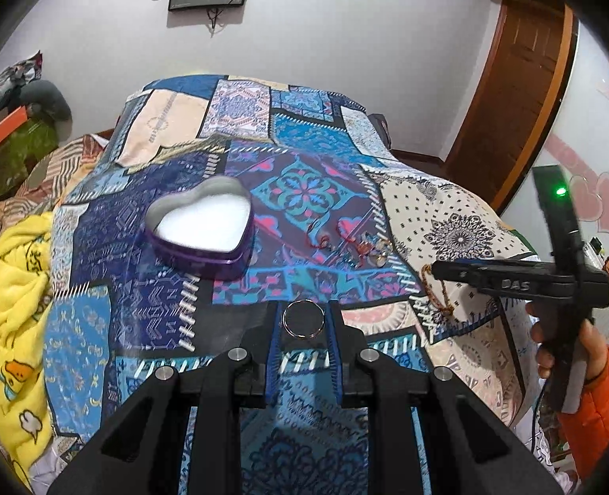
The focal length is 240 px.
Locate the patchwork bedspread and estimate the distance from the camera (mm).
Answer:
[126, 270], 170 mm

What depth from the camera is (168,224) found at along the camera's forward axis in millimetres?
187

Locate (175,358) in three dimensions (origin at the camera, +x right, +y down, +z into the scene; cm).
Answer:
(-8.9, 7.7, 13.8)

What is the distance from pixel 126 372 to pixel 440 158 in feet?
8.279

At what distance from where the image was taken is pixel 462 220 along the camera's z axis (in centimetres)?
29.9

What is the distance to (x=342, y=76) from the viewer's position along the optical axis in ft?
4.091

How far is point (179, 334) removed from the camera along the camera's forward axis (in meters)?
0.148

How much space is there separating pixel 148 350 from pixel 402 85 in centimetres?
192.0

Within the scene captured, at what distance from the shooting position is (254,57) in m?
1.031

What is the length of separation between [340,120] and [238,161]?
0.504m

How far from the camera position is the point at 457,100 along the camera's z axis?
59.34 inches

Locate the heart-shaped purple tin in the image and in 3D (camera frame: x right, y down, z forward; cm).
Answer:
(203, 236), at (-8.0, -0.9, 18.1)

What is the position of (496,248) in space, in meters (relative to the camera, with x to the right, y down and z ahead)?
(0.249, 0.001, 0.242)

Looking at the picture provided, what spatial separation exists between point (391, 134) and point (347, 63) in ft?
2.318

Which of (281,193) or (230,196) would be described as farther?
(281,193)

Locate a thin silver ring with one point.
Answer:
[304,319]

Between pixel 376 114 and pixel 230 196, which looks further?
pixel 376 114

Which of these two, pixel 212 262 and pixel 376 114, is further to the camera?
pixel 376 114

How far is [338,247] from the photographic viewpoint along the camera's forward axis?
0.793 ft

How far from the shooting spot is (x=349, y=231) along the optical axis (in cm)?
26.1
